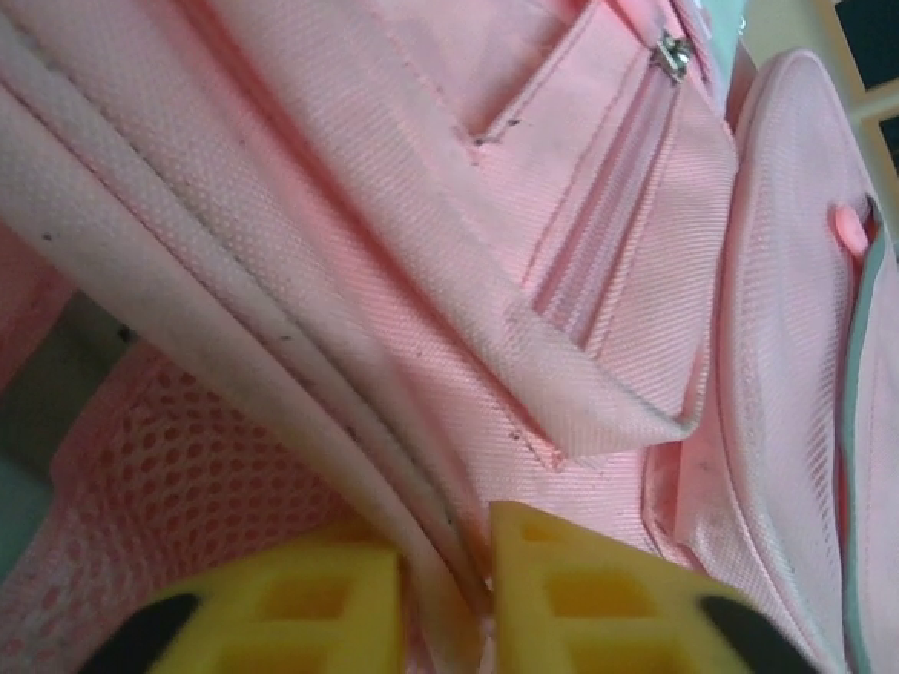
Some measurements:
Q1. Across and up/down, how far is the grey reflective strip @ x=0, y=505 from where the TCP is pointing? Use cm. Reply in plain English.
A1. Lining up the fingers on the grey reflective strip @ x=0, y=505 means moving them 5.1 centimeters left and 2.2 centimeters up.

